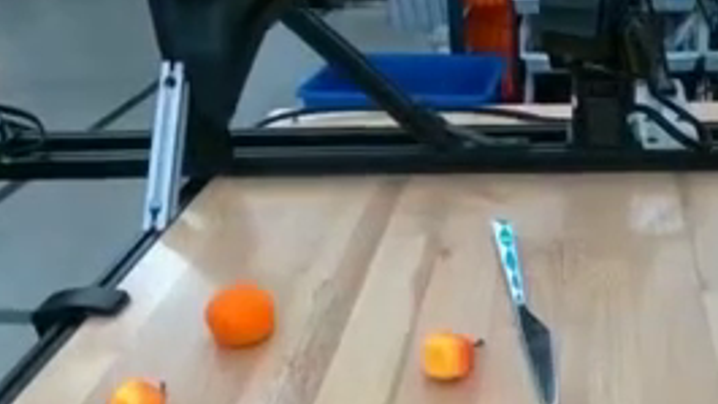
### Is the spot at [185, 334] nearer the camera than the spot at [532, 134] is? Yes or no?
yes

### Can you tell me whether the slim silver knife at [524, 315] or the spot at [33, 155] is closer to the camera?
the slim silver knife at [524, 315]

### what is distance of the spot at [567, 340] to the camera
Measure in inches.
20.8 inches

### How big is the depth gap between the spot at [429, 207] and the spot at [564, 275]? Measure in inches.
4.9 inches

### How far into the scene is the spot at [285, 164], counting from the camera? Measure in inches.
32.5 inches

